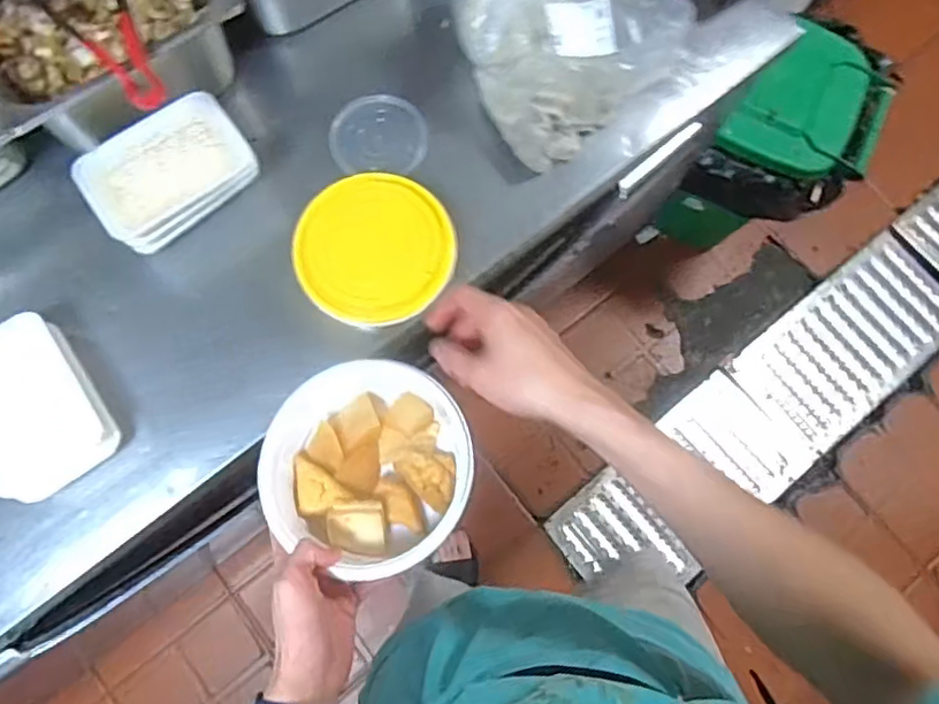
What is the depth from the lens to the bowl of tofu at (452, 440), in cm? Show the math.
Edge pixels: (366, 359), (366, 584)
Real size across the view: about 18.7 cm
Size in the image = 584 - 359 = 225 px
Focal length: about 680 px
Distance from the camera = focal length * real size / size in the image = 680 * 18.7 / 225 = 56.5 cm
